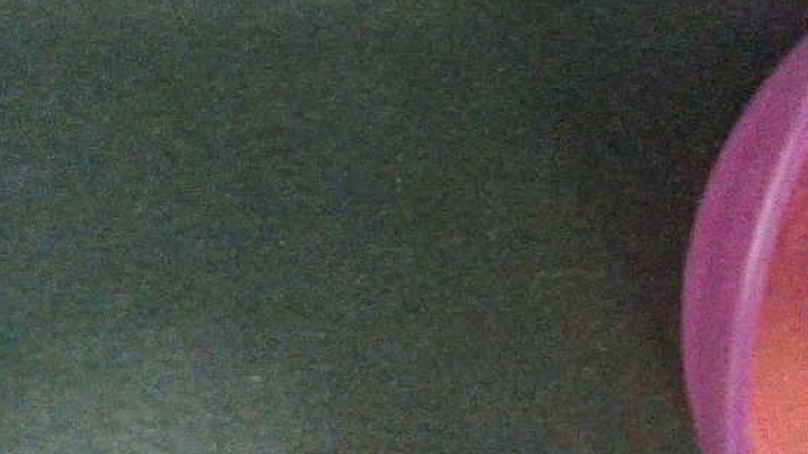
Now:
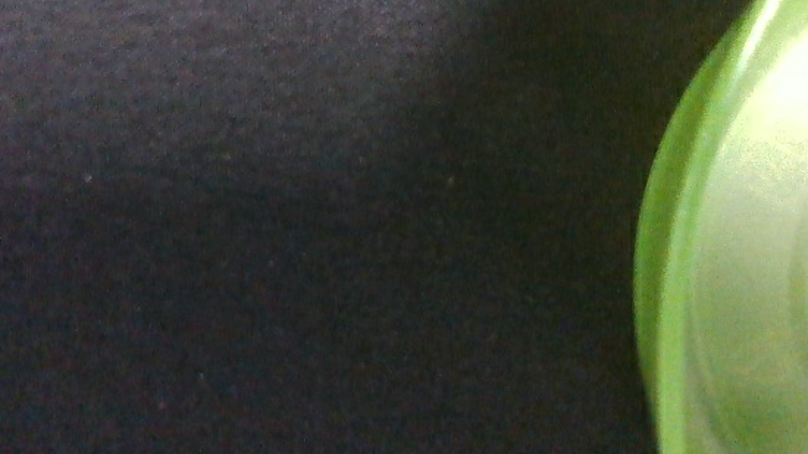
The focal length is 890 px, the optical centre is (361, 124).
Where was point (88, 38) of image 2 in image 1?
out of view
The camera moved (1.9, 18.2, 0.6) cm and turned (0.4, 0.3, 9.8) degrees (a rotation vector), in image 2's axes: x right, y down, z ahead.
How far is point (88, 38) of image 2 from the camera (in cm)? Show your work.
In image 1: out of view, so can't triangulate
Depth by eye ≈ 11.5 cm
